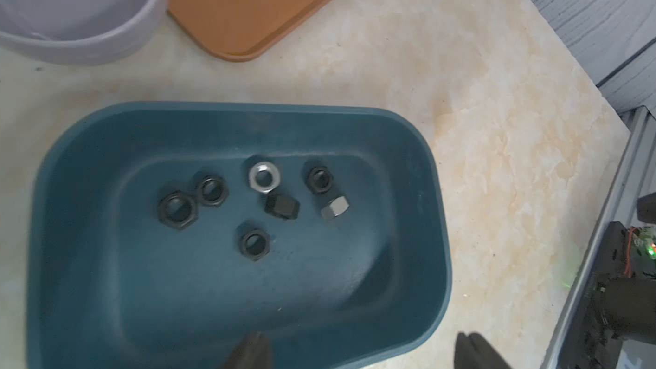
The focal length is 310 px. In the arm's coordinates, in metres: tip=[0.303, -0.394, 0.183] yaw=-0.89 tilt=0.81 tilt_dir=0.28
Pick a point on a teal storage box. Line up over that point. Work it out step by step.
Teal storage box: pixel (234, 305)
Going straight down, the gripper lands at: (272, 286)
Error right in the image ≈ -0.027 m
Error up in the image ≈ -0.011 m
Image right, in the arm's axes = (cos(yaw), sin(yaw)) = (cos(-0.89), sin(-0.89)) = (0.629, -0.777)
Image up, in the arm's axes = (-sin(yaw), cos(yaw)) = (0.777, 0.629)
Move = error right × image right + error up × image up = -0.027 × (0.629, -0.777) + (-0.011) × (0.777, 0.629) = (-0.026, 0.014) m
Goal = tip + move = (0.303, -0.394) + (-0.026, 0.014) = (0.277, -0.380) m
Length of the move = √((-0.026)² + 0.014²) = 0.030 m
Already lined up (within 0.02 m)? 0.030 ≥ 0.02, so no
